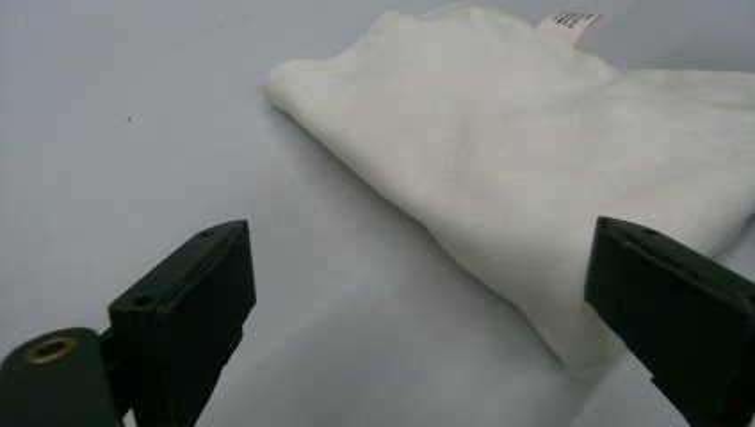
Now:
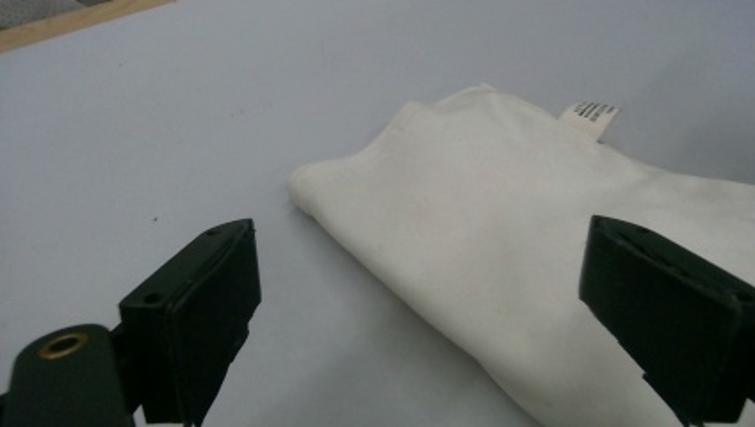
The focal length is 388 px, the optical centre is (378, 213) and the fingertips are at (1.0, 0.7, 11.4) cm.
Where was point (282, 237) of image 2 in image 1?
[258, 134]
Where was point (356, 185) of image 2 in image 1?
[331, 80]
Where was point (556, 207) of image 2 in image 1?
[526, 104]
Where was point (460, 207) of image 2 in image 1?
[433, 100]
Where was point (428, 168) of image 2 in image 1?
[404, 66]
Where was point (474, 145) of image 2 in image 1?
[451, 48]
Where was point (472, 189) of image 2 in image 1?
[446, 85]
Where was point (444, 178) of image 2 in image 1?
[419, 76]
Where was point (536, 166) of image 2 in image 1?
[511, 67]
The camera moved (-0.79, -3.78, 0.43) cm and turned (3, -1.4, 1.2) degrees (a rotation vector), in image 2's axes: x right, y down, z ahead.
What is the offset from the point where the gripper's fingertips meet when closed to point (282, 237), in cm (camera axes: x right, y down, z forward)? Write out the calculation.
Match in image 1: (258, 134)
Lens distortion: small
Without the rotation = (258, 134) rotated by (-3, 1.4, -1.2) degrees = (268, 158)
Parallax in y = 158 - 237 = -79 px
Pixels from centre = 158 - 213 = -55 px
Depth = (focal length * move down - pixels from centre * move ahead) / parallax = (388 * (-3.78) - (-55) * 0.43) / (-79) = (-1466.64 - (-23.65)) / (-79) = -1442.99 / (-79) = 18.3 cm
Right of the camera = (x - centre x) * depth / focal length = (282 - 378) * 18.3 / 388 = -4.5 cm
Down from the camera = (y - centre y) * depth / focal length = (237 - 213) * 18.3 / 388 = 1.1 cm
Offset = (right, down, depth) - fingertips = (-4.5, 1.1, 18.3) - (1.0, 0.7, 11.4) = (-5.5, 0.4, 6.9) cm
If I closed now, would that point be between the fingertips? no
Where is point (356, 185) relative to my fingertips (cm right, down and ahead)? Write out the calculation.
Match in image 1: (331, 80)
Lens distortion: small
Without the rotation = (331, 80) rotated by (-3, 1.4, -1.2) degrees = (339, 104)
Parallax in y = 104 - 185 = -81 px
Pixels from centre = 104 - 213 = -109 px
Depth = (focal length * move down - pixels from centre * move ahead) / parallax = (388 * (-3.78) - (-109) * 0.43) / (-81) = (-1466.64 - (-46.87)) / (-81) = -1419.77 / (-81) = 17.5 cm
Right of the camera = (x - centre x) * depth / focal length = (356 - 378) * 17.5 / 388 = -1.0 cm
Down from the camera = (y - centre y) * depth / focal length = (185 - 213) * 17.5 / 388 = -1.3 cm
Offset = (right, down, depth) - fingertips = (-1.0, -1.3, 17.5) - (1.0, 0.7, 11.4) = (-2.0, -2.0, 6.1) cm
If I closed now, would that point be between the fingertips? no
